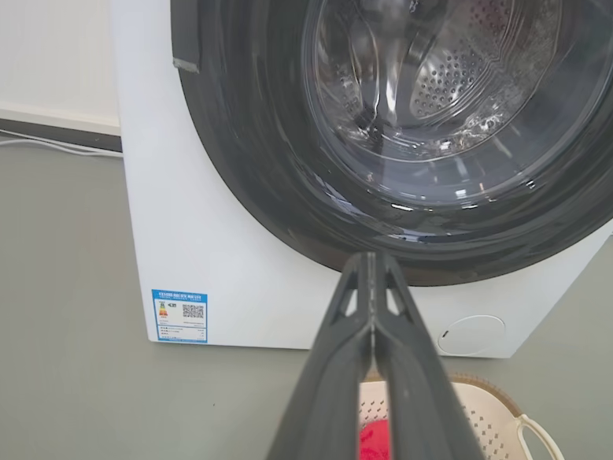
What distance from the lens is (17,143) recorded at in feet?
3.185

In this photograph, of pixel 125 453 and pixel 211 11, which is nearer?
pixel 211 11

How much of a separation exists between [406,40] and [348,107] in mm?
83

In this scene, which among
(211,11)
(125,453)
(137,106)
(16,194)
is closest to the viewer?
(211,11)

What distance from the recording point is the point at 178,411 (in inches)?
20.70

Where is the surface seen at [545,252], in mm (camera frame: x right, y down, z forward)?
(273, 27, 397)

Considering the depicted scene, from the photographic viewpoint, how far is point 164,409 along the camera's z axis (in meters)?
0.527

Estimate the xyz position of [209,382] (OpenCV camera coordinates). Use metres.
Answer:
(-0.130, 0.207, 0.556)

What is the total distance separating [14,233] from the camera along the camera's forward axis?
748 mm

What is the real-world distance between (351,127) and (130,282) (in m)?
0.479

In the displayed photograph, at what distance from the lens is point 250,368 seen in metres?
0.575

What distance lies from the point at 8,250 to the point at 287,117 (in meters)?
0.621

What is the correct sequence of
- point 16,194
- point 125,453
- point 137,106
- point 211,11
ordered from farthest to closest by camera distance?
point 16,194 > point 125,453 > point 137,106 > point 211,11

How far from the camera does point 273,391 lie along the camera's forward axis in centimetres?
55.2

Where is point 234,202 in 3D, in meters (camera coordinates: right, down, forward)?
(-0.074, -0.029, 0.413)

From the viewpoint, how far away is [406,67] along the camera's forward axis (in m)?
0.347

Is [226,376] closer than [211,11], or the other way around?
[211,11]

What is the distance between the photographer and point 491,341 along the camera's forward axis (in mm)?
579

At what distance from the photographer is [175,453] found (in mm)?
489

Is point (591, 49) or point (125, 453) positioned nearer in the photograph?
point (591, 49)

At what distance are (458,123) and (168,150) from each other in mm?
292

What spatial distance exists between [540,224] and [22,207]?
89.1 cm

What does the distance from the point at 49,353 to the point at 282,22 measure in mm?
542
